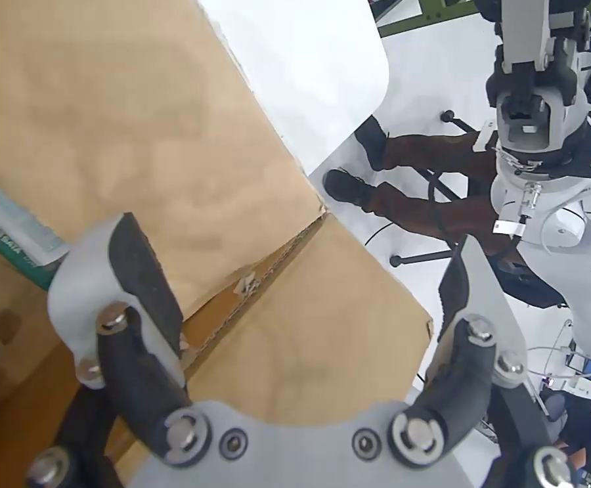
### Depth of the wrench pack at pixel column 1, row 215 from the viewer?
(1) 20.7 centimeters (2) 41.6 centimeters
1

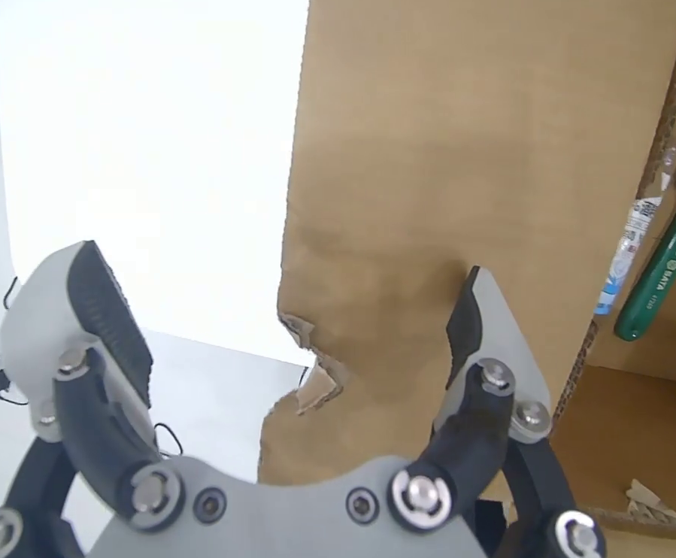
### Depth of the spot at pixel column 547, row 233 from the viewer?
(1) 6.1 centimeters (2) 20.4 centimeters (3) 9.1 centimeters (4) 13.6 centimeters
4

